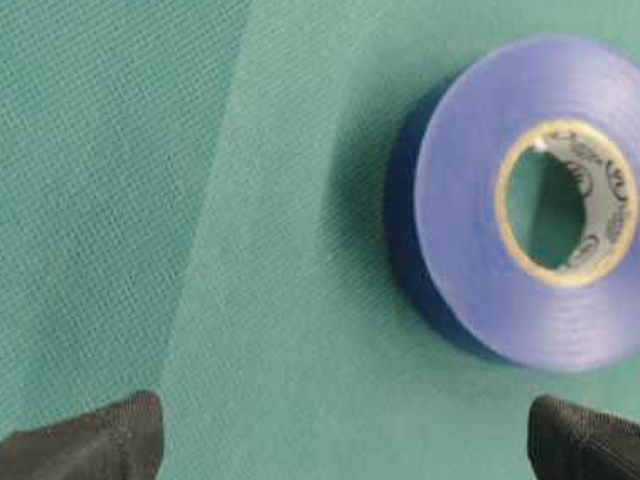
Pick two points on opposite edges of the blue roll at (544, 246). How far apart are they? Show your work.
Actual span ≈ 7.2 cm
Edges: (544, 37), (544, 368)
Span in pixels = 368 − 37 = 331 px
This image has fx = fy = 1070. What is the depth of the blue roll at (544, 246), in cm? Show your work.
Distance from the camera = focal length × actual span / span in pixels = 1070 × 7.2 / 331 = 23.3 cm
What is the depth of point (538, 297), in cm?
23.4
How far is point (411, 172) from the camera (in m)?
0.23
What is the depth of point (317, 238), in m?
0.24
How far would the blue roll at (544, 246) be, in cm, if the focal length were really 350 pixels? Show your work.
Distance from the camera = focal length × actual span / span in pixels = 350 × 7.2 / 331 = 7.6 cm
